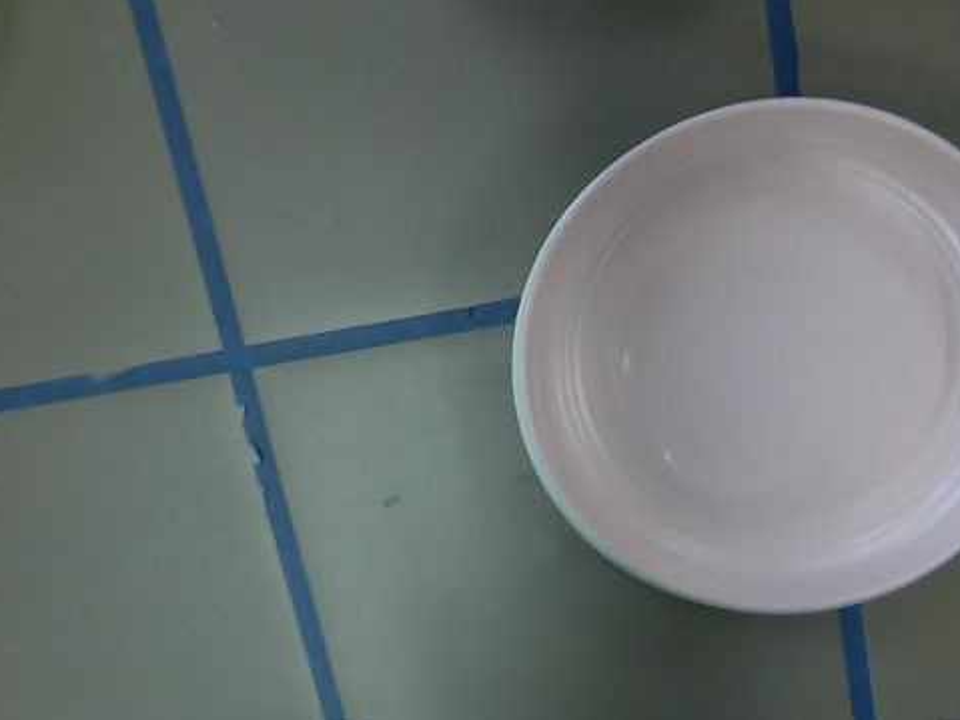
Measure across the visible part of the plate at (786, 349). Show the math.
Real size: about 20.1 cm
Edge pixels: (786, 99), (786, 610)
Size in pixels = 610 - 99 = 511 px
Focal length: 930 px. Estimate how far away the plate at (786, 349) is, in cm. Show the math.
Depth = focal length * real size / size in pixels = 930 * 20.1 / 511 = 36.6 cm
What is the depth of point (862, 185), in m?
0.356
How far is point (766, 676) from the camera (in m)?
0.423
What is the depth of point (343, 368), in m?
0.397
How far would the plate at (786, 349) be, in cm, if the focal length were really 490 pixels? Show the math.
Depth = focal length * real size / size in pixels = 490 * 20.1 / 511 = 19.3 cm
